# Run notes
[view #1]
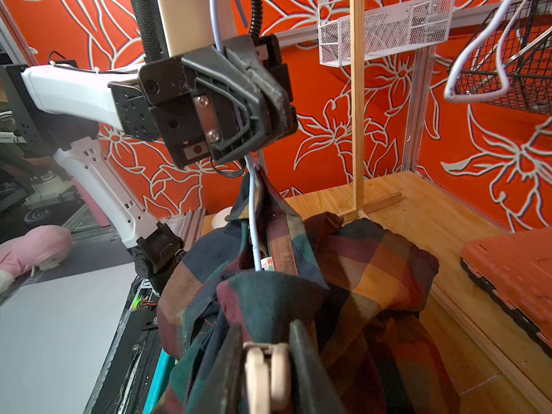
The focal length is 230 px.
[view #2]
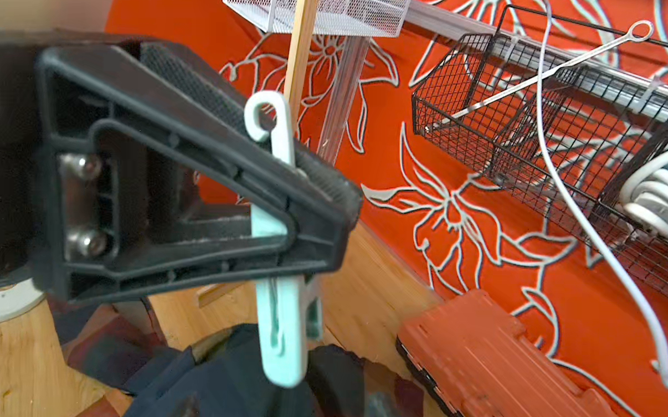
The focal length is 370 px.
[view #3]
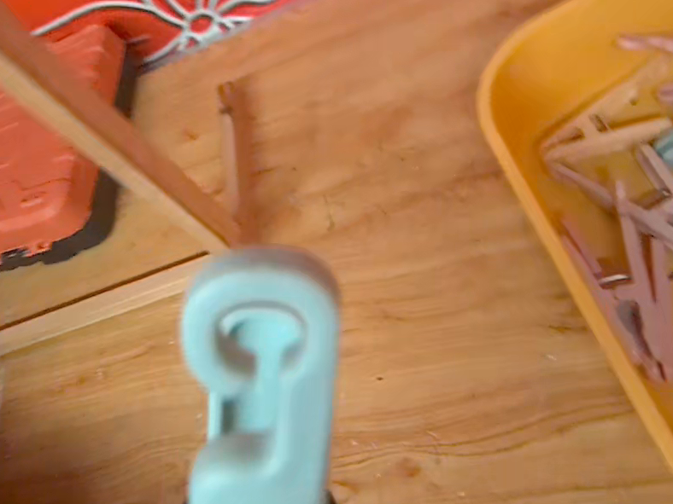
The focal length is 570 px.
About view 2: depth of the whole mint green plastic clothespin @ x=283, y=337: 10.3 cm.
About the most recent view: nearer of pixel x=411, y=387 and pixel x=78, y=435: Pixel x=411, y=387.
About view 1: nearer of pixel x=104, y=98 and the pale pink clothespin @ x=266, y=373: The pale pink clothespin @ x=266, y=373.
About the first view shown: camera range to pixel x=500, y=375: 32.6 cm.
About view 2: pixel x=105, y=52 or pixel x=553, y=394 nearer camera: Pixel x=105, y=52.
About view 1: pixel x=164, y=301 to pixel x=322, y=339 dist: 17.2 cm.
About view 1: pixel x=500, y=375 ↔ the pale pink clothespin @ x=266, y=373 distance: 42.9 cm.
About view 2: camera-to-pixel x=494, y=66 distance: 56.3 cm.
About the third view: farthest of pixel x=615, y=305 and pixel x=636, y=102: Pixel x=636, y=102.
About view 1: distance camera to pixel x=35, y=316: 52.6 cm.
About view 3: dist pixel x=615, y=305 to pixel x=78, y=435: 31.7 cm.
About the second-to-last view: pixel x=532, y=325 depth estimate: 61.6 cm.
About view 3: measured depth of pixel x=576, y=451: 27.4 cm.
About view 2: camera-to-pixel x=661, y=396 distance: 51.8 cm.
